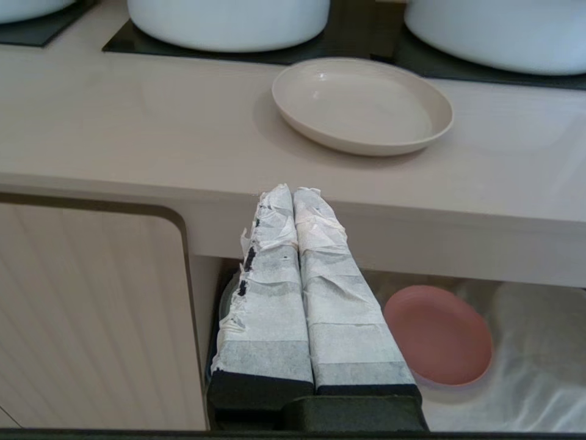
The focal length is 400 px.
Report the depth value at pixel x=490, y=398.
Answer: It's about 69 cm away.
How big is the depth gap between pixel x=52, y=417 and the cabinet door near x=20, y=305?
Answer: Pixel x=52, y=417 sits 26 cm further back.
If you stretched a string from the cabinet door near x=20, y=305 straight to the cream plate near x=362, y=105, how long would it be?
Answer: 48 cm
How far are pixel x=177, y=396 and pixel x=490, y=398 from each other?
Answer: Somewhere around 52 cm.
Pixel x=133, y=66 and pixel x=177, y=396: which of them is farther from the lens?
Answer: I'd go with pixel x=177, y=396.
